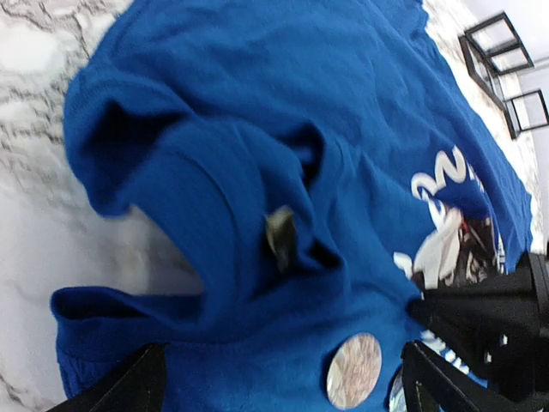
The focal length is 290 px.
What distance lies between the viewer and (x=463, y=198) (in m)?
0.19

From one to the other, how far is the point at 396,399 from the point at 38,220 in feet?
0.71

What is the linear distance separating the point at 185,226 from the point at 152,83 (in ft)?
0.18

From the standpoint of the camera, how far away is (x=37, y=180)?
7.9 centimetres

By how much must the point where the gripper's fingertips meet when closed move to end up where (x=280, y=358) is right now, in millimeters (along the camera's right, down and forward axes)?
(-1, 10, 21)

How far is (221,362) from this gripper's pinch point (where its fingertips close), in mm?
27

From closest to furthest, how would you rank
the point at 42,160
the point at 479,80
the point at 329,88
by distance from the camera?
the point at 42,160 < the point at 329,88 < the point at 479,80

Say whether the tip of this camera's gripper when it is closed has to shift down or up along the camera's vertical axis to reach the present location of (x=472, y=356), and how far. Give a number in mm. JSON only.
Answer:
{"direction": "down", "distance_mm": 40}

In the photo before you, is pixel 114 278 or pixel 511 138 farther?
pixel 511 138

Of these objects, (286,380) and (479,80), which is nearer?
(286,380)

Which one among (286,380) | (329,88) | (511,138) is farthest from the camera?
(511,138)

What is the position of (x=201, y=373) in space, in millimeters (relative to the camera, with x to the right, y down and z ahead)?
(-31, 63, 98)

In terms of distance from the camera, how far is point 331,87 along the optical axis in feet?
0.48

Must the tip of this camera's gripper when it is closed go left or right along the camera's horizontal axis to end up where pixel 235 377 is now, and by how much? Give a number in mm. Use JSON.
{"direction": "left", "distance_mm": 19}

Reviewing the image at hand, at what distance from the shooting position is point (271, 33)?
12.9 centimetres

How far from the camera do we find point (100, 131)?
87mm

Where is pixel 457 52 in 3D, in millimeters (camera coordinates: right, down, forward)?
(224, -200, 281)

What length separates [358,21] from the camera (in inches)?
6.50

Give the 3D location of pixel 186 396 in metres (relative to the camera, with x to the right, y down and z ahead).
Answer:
(-0.037, 0.073, 0.094)

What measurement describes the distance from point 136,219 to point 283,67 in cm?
9.8

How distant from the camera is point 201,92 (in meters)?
0.11

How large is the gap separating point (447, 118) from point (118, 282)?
252 mm

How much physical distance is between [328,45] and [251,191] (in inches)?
4.16

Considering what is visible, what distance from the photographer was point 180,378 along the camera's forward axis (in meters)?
0.10

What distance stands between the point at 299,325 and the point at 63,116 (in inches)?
5.10

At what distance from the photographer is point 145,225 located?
0.10 m

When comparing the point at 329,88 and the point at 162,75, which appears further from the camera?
the point at 329,88
